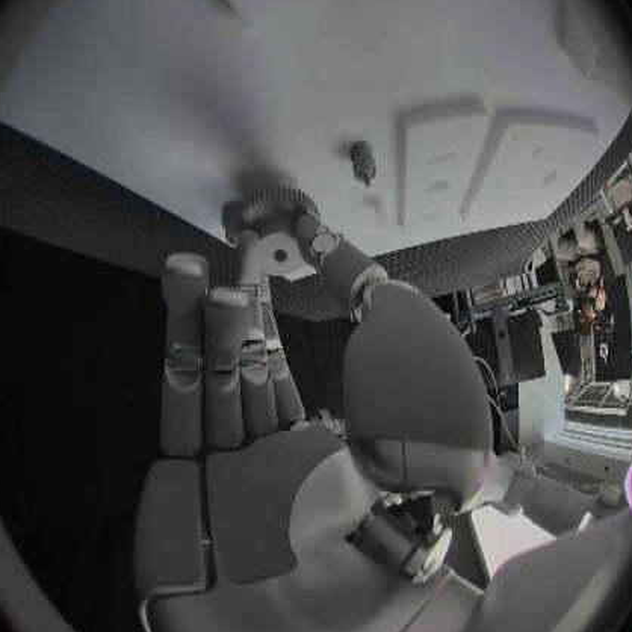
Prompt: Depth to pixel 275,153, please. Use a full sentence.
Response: Along the camera's viewing axis, pixel 275,153 is 0.10 m out.

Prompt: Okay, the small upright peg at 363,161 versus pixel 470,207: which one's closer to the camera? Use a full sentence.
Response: When the small upright peg at 363,161 and pixel 470,207 are compared by distance to the camera, the closer is the small upright peg at 363,161.

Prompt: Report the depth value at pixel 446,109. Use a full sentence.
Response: The image puts pixel 446,109 at a depth of 0.07 m.

